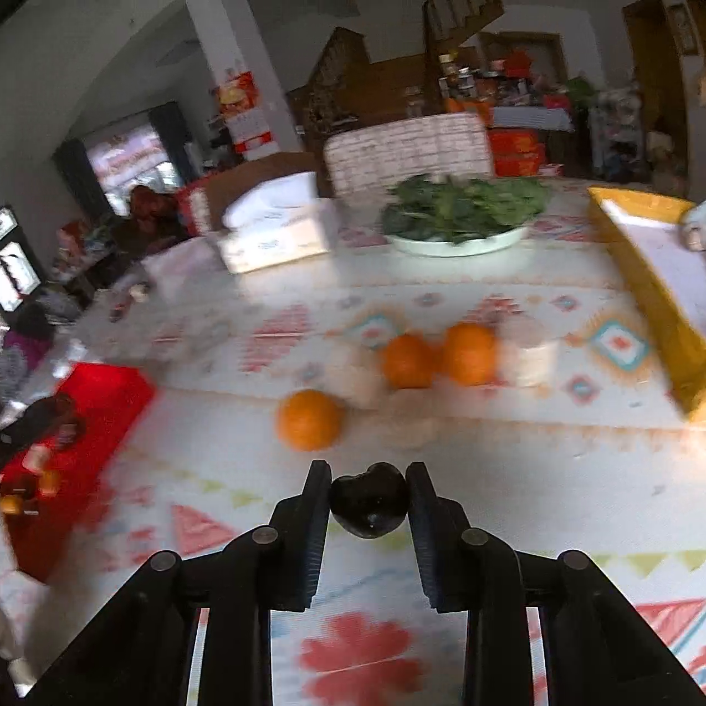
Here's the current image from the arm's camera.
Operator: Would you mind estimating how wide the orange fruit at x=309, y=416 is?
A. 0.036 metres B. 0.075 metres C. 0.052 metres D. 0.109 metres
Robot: A
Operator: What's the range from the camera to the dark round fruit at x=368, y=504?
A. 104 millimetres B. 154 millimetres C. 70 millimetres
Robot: A
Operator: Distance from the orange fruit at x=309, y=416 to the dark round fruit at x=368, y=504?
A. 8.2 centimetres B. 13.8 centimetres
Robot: A
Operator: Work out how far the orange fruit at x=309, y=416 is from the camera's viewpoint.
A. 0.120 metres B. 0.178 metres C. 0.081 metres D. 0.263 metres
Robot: B
